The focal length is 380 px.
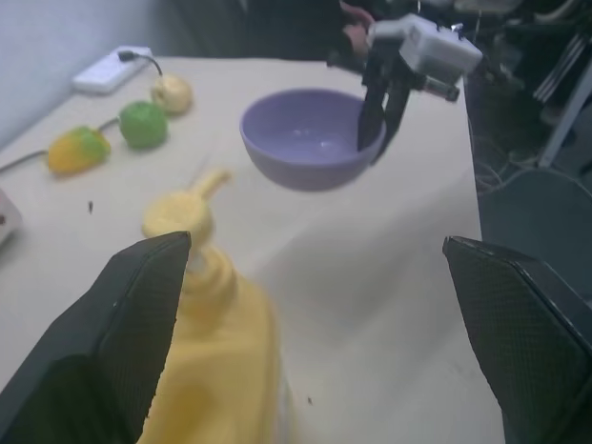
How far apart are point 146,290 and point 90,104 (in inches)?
30.75

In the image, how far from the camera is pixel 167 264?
8.3 cm

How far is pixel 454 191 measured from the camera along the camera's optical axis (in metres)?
0.47

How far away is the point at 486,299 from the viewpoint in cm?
8.2

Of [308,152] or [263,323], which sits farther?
[308,152]

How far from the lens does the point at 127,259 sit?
0.249ft

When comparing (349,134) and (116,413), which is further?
(349,134)

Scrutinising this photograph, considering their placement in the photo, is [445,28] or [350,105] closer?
[445,28]

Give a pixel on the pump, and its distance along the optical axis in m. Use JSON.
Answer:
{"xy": [183, 213], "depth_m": 0.152}

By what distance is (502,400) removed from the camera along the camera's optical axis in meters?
0.07

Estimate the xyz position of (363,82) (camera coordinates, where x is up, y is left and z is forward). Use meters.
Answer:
(0.114, -0.055, 0.306)

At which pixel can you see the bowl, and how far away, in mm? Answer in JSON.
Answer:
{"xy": [307, 137], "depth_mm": 360}

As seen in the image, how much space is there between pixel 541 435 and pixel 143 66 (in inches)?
35.32

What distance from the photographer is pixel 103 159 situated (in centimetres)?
56.5

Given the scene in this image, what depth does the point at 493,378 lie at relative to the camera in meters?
0.08

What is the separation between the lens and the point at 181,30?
92.6 centimetres

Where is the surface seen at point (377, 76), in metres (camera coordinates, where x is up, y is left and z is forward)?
(0.114, -0.063, 0.295)

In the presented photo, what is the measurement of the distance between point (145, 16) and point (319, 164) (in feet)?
2.54
